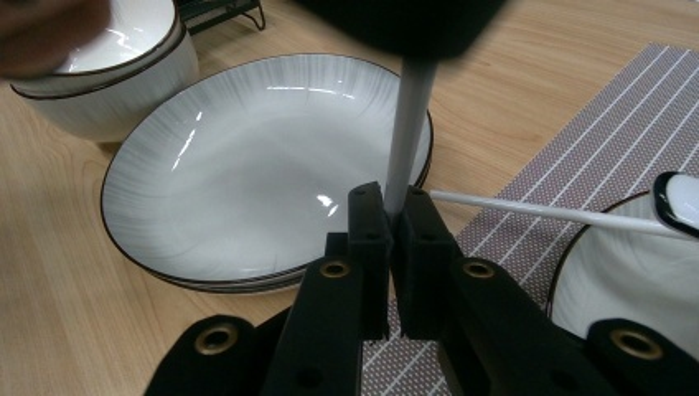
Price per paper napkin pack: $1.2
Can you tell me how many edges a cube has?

A cube has 12 edges.

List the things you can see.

I can see white bowls, wide white plates with dark rims, two pale rods, a striped placemat, a wooden-patterned table and my black gripper.

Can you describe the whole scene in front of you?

I'm looking at a wooden-patterned table set with white, dark-rimmed dishes, including stacked bowls and a wide plate. My black gripper is closed around a pale rod, and another pale rod reaches in from the right. A striped placemat lies under the dish on the right.

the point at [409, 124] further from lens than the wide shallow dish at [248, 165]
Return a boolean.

False

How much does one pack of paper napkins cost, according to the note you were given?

One pack of paper napkins costs $1.2.

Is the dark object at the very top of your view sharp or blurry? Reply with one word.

Blurry

